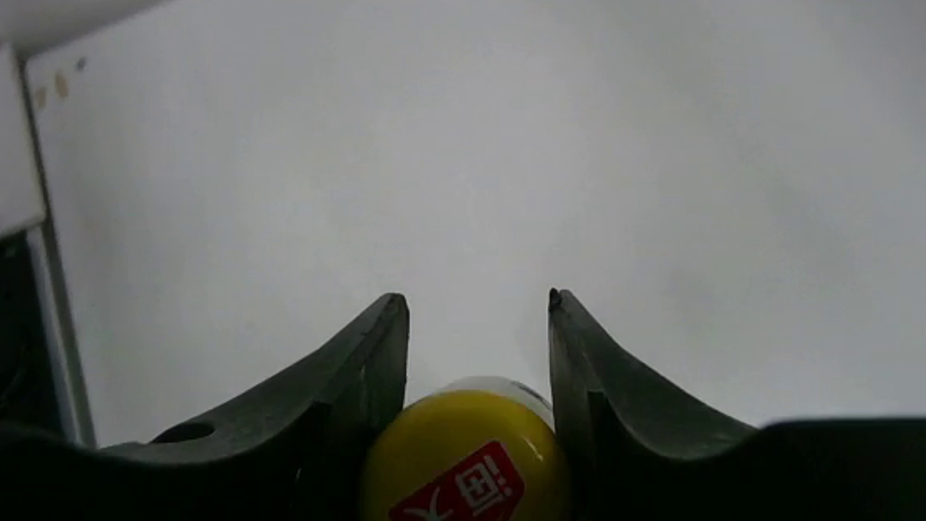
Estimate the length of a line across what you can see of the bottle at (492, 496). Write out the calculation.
Actual span ≈ 2.8 cm
Edge pixels: (358, 496), (568, 496)
Span in the image = 568 - 358 = 210 px
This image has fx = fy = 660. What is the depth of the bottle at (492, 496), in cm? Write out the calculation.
Depth = focal length × actual span / span in the image = 660 × 2.8 / 210 = 8.8 cm
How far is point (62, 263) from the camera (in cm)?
47.6
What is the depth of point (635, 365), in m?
0.099
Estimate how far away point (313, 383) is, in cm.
9.2
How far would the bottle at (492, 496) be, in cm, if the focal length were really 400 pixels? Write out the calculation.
Depth = focal length × actual span / span in the image = 400 × 2.8 / 210 = 5.3 cm
